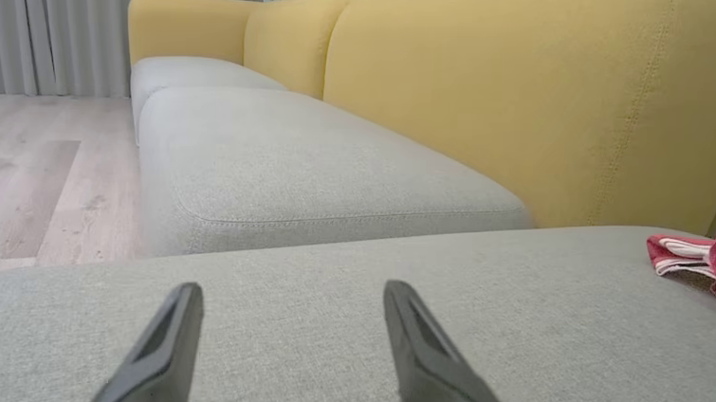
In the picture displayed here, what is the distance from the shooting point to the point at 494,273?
0.37 m

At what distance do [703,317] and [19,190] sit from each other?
165.2cm

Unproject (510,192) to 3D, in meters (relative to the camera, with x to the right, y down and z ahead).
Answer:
(0.238, -0.010, 0.782)

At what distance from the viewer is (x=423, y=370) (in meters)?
0.08

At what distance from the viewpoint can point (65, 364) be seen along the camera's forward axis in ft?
0.67

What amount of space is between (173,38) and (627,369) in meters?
2.61

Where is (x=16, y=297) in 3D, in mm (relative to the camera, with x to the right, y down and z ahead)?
(-218, 60, 263)

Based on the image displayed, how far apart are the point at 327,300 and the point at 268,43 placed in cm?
200.5

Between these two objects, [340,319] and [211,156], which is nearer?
[340,319]

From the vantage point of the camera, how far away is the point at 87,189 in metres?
1.42

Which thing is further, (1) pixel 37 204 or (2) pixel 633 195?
(1) pixel 37 204

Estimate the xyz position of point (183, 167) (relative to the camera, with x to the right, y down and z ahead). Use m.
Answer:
(-0.256, -0.051, 0.665)

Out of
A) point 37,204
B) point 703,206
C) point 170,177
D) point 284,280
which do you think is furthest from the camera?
point 37,204

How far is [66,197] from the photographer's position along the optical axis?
1337 millimetres

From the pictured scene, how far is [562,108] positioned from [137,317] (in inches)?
27.72

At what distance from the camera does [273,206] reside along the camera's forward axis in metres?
0.57

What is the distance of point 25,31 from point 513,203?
325.5 cm

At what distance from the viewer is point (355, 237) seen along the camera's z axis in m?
0.60

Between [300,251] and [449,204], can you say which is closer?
[300,251]

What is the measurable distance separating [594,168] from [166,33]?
2302mm

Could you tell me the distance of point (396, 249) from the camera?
41.1 cm

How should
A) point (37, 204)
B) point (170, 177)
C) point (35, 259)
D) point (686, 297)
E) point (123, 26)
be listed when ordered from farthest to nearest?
1. point (123, 26)
2. point (37, 204)
3. point (35, 259)
4. point (170, 177)
5. point (686, 297)

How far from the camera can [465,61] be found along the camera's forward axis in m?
0.97
